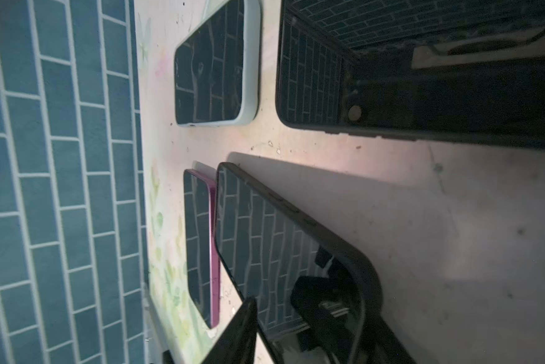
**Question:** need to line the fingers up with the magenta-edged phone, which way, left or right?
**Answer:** Left.

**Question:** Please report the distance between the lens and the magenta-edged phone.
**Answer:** ~20.7 centimeters.

